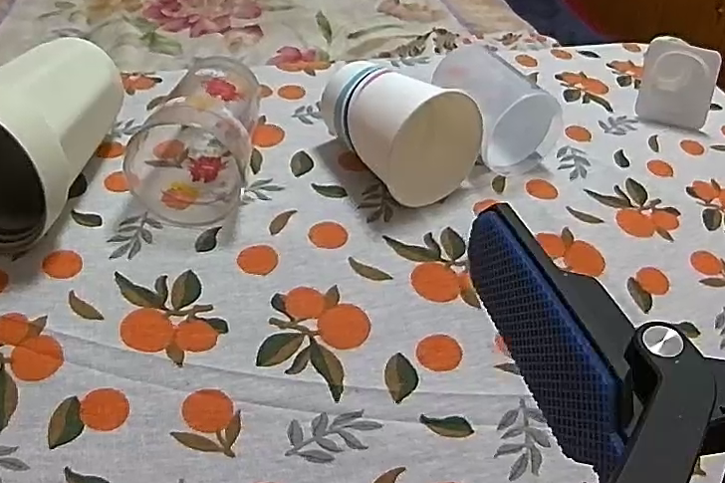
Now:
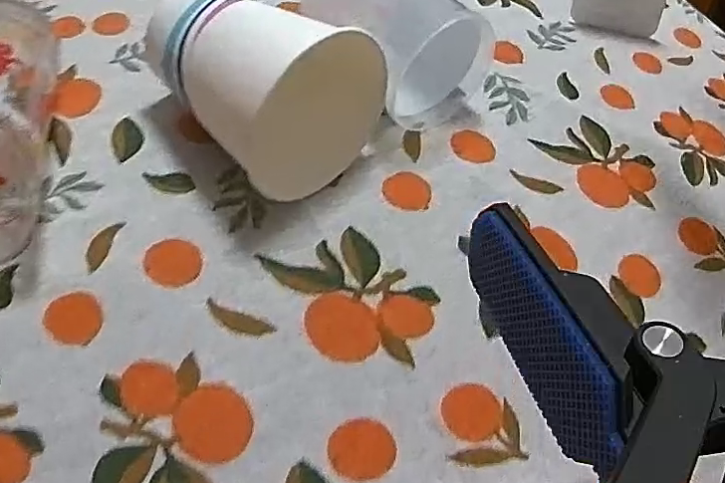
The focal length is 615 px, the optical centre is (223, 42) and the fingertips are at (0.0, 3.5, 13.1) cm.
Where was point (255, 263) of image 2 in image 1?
[383, 241]
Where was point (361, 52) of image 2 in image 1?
[464, 108]
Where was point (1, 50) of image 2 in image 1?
[229, 87]
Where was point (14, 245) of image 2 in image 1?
[218, 215]
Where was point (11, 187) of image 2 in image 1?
[220, 182]
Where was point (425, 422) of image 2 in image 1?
[484, 343]
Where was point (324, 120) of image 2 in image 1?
[439, 151]
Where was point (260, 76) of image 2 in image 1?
[398, 114]
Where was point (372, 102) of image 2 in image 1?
[470, 148]
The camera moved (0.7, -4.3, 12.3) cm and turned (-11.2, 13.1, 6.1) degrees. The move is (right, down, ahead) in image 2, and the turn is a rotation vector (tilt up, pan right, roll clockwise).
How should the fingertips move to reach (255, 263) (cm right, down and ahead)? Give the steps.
Match in image 1: (383, 241)
Lens distortion: significant, but it mostly cancels in the depth
Without the rotation = (383, 241) rotated by (11.2, -13.1, -6.1) degrees = (248, 101)
Disparity in y = 101 - 263 = -162 px
Pixels from centre = 101 - 42 = 59 px
Depth = (focal length × move down - pixels from centre × move ahead) / disparity = (615 × (-4.3) - 59 × 12.3) / (-162) = (-2644.5 - 725.7) / (-162) = -3370.2 / (-162) = 20.8 cm
Right of the camera ≈ 1.1 cm
Down from the camera ≈ 7.8 cm
Offset = (right, down, depth) - fingertips = (1.1, 7.8, 20.8) - (0.0, 3.5, 13.1) = (1.1, 4.3, 7.7) cm
Would closing now pinch that exact spot? no
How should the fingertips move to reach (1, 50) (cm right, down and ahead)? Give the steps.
Match in image 1: (229, 87)
Lens distortion: too large to triangulate
Estimated depth ≈ 22.6 cm
Right of the camera ≈ -8.6 cm
Down from the camera ≈ 0.3 cm
Offset = (right, down, depth) - fingertips = (-8.6, 0.3, 22.6) - (0.0, 3.5, 13.1) = (-8.6, -3.2, 9.5) cm
Would closing now pinch that exact spot? no
